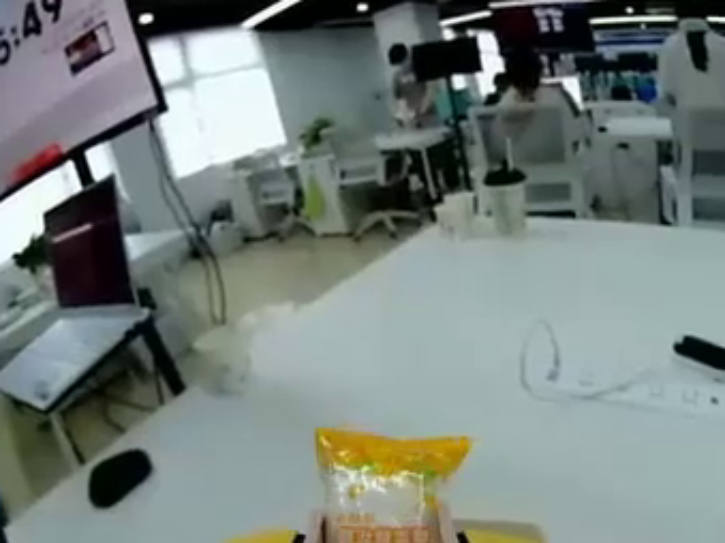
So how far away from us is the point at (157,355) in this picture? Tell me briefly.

Around 34.0 inches.

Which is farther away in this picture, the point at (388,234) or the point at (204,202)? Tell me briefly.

I'd go with the point at (204,202).

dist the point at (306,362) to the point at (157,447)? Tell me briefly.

Roughly 9.9 inches.

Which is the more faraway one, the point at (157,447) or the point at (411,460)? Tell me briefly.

It's the point at (157,447).

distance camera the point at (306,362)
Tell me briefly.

Its depth is about 25.9 inches.

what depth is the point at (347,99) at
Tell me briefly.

It's 234.8 inches away.

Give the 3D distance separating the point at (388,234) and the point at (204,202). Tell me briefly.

It comes to 86.6 inches.

